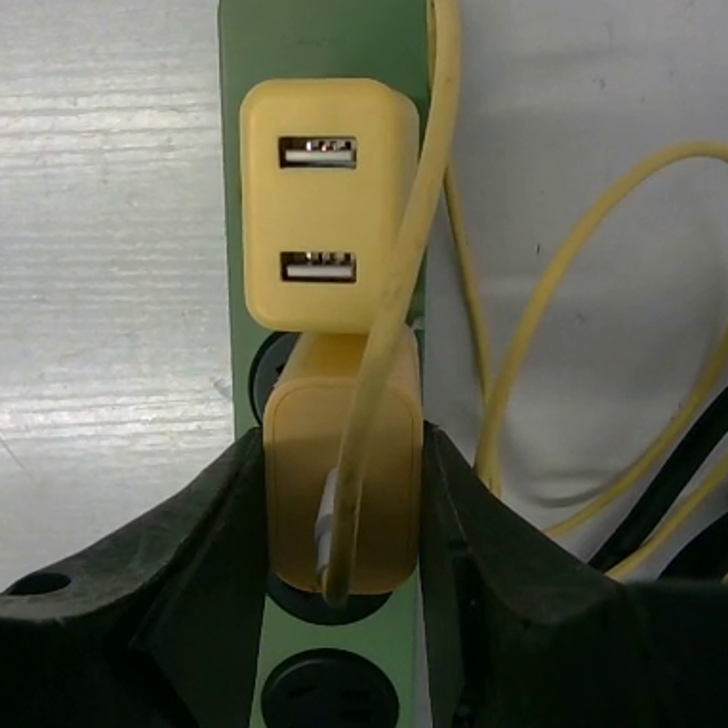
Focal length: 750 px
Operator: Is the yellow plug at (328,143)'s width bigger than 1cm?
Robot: Yep.
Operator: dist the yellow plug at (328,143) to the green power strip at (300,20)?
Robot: Approximately 5cm.
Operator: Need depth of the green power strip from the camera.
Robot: Approximately 15cm.
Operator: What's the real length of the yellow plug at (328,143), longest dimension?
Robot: Approximately 4cm.
